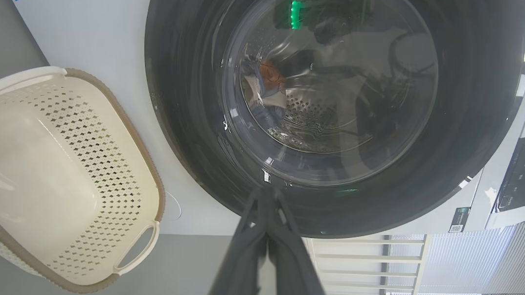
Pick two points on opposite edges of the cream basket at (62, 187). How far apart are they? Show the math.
Real span ≈ 28.3 cm
Opposite edges: (62, 68), (62, 287)
Span in pixels = 287 - 68 = 219 px
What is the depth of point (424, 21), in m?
0.26
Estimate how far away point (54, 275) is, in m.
0.29
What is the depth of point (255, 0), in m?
0.28
